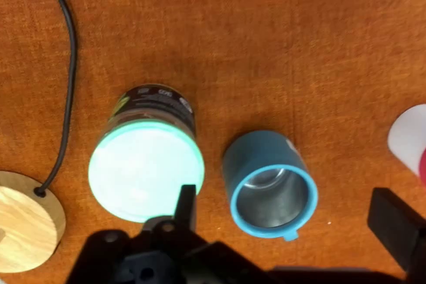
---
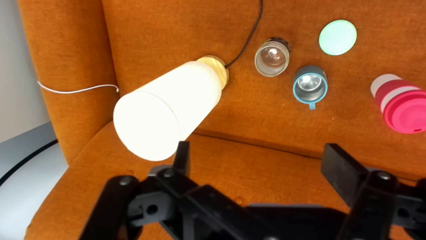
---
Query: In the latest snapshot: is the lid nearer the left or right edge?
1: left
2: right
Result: 2
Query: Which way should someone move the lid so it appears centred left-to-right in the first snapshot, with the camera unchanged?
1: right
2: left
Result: 1
